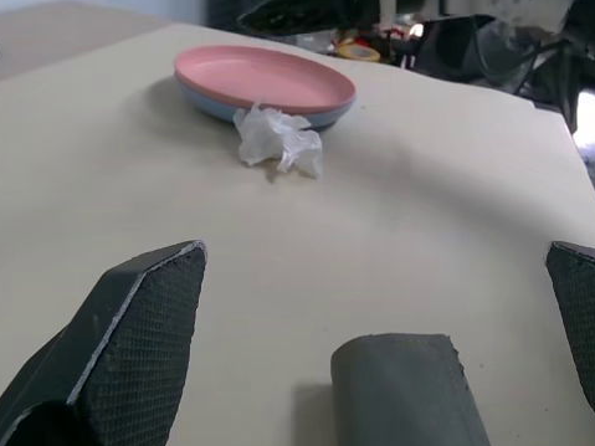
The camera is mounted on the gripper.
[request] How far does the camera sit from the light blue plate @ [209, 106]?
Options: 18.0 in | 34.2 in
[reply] 18.0 in
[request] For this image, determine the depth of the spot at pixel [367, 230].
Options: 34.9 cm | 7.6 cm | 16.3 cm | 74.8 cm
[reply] 34.9 cm
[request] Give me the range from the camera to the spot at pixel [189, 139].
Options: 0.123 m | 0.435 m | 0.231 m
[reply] 0.435 m
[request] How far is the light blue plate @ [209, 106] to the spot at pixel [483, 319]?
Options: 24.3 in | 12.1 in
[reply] 12.1 in
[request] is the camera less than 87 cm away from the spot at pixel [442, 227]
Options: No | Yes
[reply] Yes
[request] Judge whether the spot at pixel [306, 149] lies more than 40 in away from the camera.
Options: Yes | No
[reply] No
